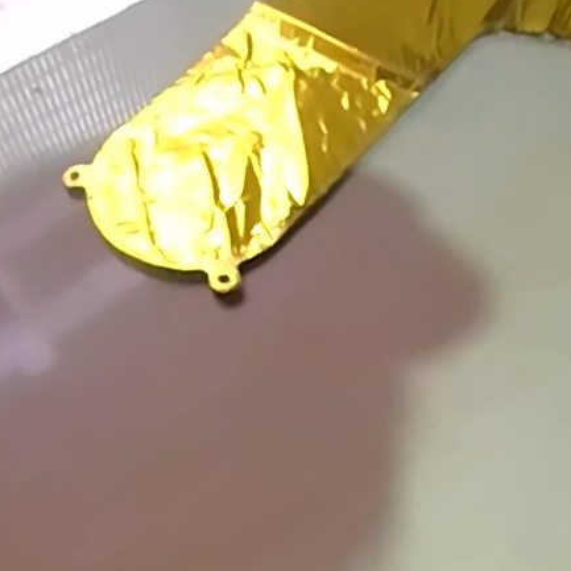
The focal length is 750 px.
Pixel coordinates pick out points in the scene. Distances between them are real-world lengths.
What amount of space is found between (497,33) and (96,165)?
25.5cm

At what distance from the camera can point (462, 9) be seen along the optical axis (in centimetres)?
47.8

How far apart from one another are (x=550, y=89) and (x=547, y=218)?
8.5cm

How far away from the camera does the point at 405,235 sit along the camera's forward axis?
0.39 metres

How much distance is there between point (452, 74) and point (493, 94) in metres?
0.03

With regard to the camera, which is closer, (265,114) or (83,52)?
(265,114)

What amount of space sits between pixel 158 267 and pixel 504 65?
0.23 meters

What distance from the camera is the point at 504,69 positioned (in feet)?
1.45

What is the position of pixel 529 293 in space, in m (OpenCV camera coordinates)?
(0.118, 0.004, 0.373)

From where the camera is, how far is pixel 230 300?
0.37 m

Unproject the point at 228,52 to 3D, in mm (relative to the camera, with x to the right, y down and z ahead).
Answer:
(-35, -143, 457)

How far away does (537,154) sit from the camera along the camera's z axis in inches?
16.08

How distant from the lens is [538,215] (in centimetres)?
39.5

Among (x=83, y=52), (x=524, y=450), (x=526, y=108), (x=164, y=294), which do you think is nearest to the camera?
(x=524, y=450)

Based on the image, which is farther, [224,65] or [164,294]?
[224,65]

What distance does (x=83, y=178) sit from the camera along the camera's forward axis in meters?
0.41

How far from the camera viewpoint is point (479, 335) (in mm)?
362

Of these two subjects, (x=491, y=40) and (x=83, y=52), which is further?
(x=83, y=52)

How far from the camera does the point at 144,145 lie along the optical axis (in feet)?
1.36

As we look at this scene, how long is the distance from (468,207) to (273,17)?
0.17m

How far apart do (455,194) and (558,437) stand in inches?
5.24

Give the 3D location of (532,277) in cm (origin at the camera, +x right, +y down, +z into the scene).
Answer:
(12.1, -0.4, 37.8)

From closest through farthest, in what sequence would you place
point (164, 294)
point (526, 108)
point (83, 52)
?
point (164, 294) < point (526, 108) < point (83, 52)
